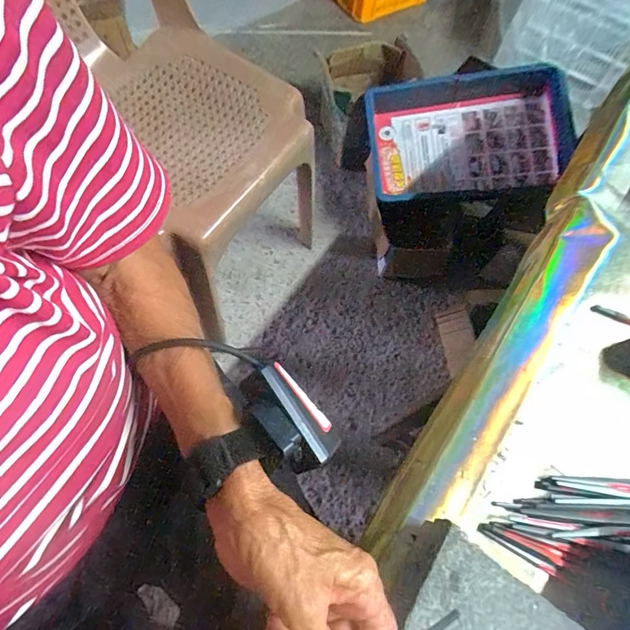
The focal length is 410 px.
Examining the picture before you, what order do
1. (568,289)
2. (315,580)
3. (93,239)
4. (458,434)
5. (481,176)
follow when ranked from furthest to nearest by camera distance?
1. (481,176)
2. (568,289)
3. (458,434)
4. (93,239)
5. (315,580)

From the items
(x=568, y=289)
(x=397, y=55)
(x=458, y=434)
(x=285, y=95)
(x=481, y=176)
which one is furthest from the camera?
(x=397, y=55)

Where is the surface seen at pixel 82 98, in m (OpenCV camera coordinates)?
(-0.110, -0.102, 0.194)

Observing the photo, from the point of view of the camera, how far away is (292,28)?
1191 mm

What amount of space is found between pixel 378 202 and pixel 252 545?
889 mm

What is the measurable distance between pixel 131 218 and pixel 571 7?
134.2 centimetres

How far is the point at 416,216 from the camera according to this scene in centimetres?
94.4

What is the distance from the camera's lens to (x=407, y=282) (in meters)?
0.98

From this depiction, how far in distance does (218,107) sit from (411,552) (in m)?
0.67

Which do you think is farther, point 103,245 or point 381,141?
point 381,141

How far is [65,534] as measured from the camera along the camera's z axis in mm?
246

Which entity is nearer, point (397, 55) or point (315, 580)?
point (315, 580)

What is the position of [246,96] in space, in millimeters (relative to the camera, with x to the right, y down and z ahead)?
(-109, -348, 652)

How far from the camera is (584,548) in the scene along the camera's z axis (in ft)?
1.02

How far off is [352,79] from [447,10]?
64.3 cm

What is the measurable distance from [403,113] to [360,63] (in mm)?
192

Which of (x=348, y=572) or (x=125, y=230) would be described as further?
(x=125, y=230)

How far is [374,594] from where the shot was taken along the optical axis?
213 mm

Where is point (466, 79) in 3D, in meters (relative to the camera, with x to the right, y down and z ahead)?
(0.327, -0.506, 0.880)

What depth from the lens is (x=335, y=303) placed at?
971 mm

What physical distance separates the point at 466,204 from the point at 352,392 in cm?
48.7

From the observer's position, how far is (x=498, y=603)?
9.95 inches

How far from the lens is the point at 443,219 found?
0.93m
